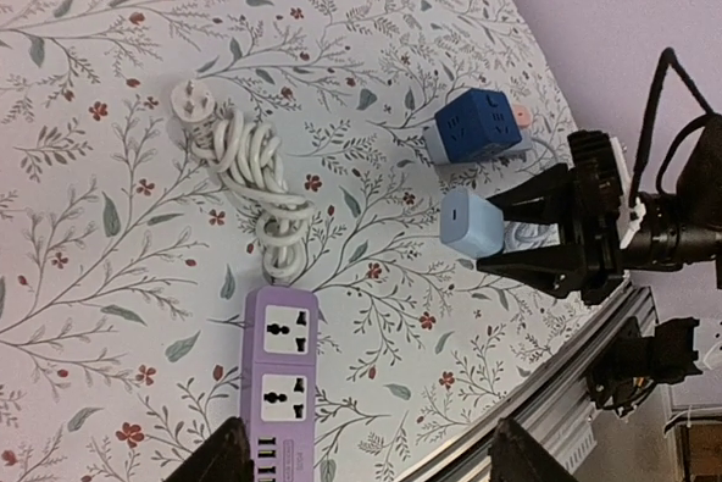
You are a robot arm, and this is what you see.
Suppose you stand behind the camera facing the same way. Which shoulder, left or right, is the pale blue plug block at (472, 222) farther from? Left.
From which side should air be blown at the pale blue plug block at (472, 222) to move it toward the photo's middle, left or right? Right.
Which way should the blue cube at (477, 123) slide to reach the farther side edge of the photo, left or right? Left.
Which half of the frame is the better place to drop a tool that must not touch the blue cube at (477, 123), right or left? Left.
